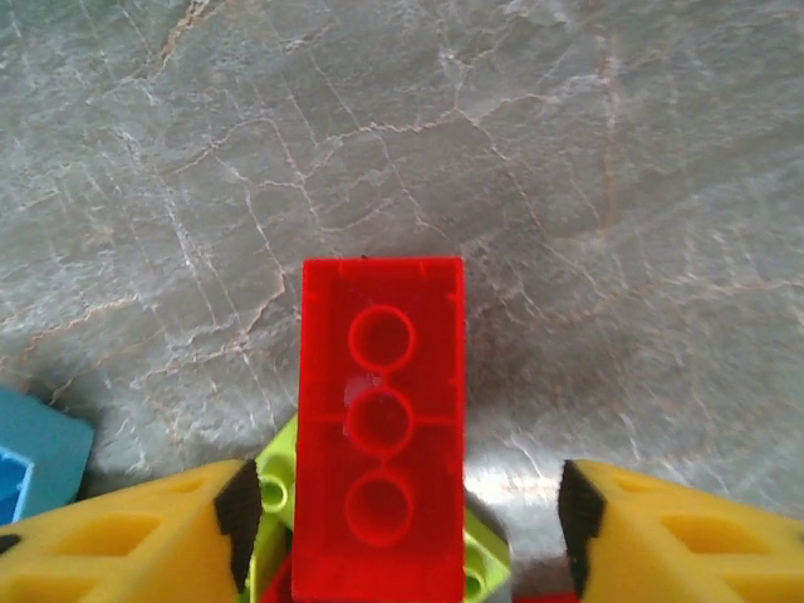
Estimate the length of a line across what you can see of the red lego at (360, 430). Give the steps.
Physical span ≈ 3.2 cm
Opposite edges: (298, 430), (462, 430)
Span in pixels = 462 − 298 = 164 px
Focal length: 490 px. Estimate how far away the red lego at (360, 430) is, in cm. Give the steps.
Depth = focal length × physical span / span in pixels = 490 × 3.2 / 164 = 9.6 cm
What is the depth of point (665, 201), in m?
0.107
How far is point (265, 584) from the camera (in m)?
0.112
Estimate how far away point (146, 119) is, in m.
0.122
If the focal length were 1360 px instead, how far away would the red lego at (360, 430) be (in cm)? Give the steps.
Depth = focal length × physical span / span in pixels = 1360 × 3.2 / 164 = 26.5 cm
